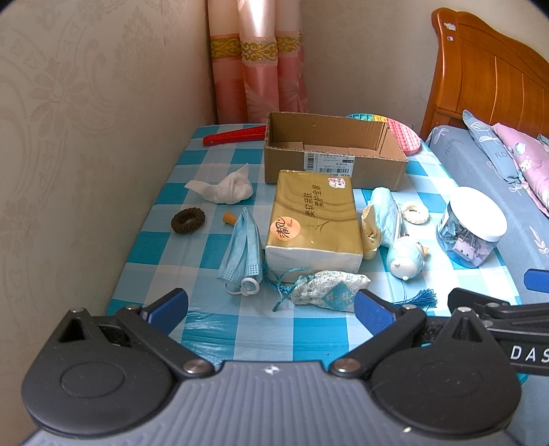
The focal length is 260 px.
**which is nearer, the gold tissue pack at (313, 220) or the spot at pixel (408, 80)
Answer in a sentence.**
Between the gold tissue pack at (313, 220) and the spot at pixel (408, 80), the one closer to the camera is the gold tissue pack at (313, 220).

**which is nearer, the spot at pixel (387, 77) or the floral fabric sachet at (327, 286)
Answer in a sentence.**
Between the spot at pixel (387, 77) and the floral fabric sachet at (327, 286), the one closer to the camera is the floral fabric sachet at (327, 286).

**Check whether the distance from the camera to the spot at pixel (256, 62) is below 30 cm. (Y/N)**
N

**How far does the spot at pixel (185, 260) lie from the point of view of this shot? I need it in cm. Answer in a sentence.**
The spot at pixel (185, 260) lies at roughly 30.0 cm from the camera.

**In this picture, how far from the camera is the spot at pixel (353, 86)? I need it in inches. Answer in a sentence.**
Along the camera's viewing axis, the spot at pixel (353, 86) is 40.9 in out.

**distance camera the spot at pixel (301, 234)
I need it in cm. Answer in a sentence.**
The distance from the camera to the spot at pixel (301, 234) is 24.3 cm.

